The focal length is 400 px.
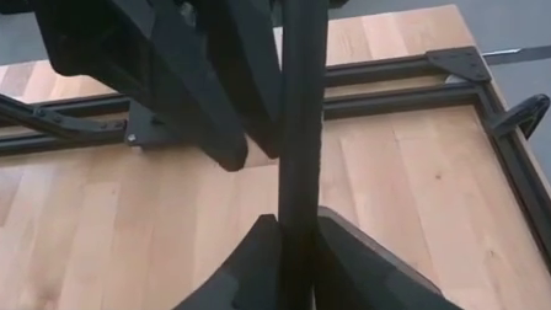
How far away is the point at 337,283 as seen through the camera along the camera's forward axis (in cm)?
7.8

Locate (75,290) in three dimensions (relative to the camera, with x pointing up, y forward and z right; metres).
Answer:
(-0.143, 0.400, -0.210)

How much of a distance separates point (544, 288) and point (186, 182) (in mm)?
375

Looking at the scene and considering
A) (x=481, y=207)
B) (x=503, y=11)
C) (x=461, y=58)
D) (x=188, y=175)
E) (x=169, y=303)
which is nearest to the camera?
(x=169, y=303)

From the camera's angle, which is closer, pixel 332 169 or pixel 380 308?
pixel 380 308

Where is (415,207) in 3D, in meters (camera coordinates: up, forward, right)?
(-0.055, 0.424, 0.147)

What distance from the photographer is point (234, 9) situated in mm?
112

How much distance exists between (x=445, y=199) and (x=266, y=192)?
0.629ft

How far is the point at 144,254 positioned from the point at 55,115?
223 millimetres

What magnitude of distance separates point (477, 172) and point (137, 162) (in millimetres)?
397

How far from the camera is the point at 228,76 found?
0.115m

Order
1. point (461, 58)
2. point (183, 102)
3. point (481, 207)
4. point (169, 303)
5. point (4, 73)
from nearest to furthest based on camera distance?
1. point (183, 102)
2. point (169, 303)
3. point (481, 207)
4. point (461, 58)
5. point (4, 73)

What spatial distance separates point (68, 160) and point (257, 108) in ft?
1.573

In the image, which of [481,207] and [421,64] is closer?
[481,207]

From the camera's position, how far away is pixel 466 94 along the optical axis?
49.2 centimetres

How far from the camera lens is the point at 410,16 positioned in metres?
0.610

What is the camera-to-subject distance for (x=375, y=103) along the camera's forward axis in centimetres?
49.9

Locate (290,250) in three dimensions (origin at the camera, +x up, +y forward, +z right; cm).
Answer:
(-2.4, 9.9, 0.4)

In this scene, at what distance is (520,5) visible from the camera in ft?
6.334

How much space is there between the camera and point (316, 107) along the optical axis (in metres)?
0.096

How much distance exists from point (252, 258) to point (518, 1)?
231.5 centimetres

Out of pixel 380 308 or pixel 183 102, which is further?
pixel 183 102

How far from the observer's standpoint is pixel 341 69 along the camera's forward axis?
0.537m
